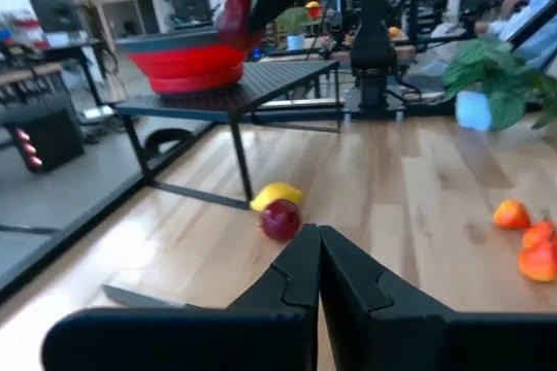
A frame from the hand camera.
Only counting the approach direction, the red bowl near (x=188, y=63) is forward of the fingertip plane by 362 mm.
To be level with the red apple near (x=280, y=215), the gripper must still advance 240 mm.
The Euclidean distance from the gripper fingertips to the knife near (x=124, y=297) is 292 mm.
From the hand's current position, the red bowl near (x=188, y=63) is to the left.
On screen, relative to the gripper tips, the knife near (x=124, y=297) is lower.
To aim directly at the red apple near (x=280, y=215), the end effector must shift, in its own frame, down.
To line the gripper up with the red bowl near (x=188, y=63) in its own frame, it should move 140 mm left and 60 mm up.
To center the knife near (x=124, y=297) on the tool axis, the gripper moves 173 mm left and 158 mm down.
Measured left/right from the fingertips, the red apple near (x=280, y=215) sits 20 mm left.
